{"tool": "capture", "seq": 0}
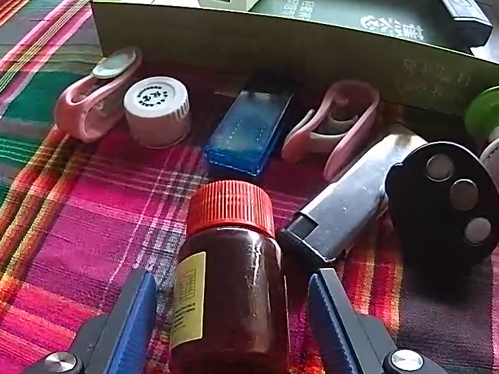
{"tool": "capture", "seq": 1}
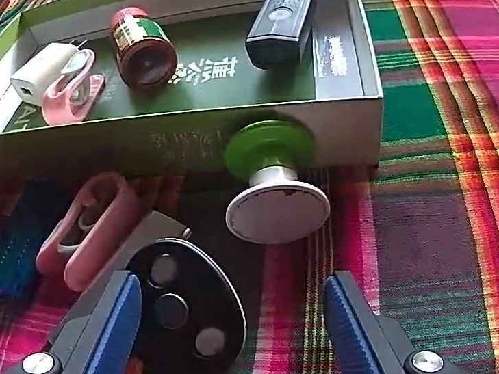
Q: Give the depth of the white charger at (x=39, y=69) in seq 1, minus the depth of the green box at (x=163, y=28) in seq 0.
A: 1.6 in
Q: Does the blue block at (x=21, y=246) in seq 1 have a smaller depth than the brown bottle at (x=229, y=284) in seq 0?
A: nope
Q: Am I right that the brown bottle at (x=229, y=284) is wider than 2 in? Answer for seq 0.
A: nope
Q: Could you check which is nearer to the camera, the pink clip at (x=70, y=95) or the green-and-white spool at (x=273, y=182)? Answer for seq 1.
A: the green-and-white spool
